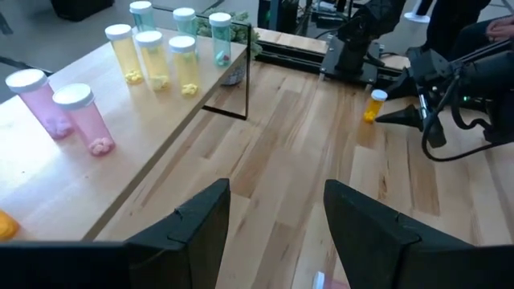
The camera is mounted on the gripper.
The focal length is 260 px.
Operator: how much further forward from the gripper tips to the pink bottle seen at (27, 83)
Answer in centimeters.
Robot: That'd be 11 cm.
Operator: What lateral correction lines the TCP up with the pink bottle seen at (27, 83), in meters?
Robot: Looks like 0.20 m to the left.
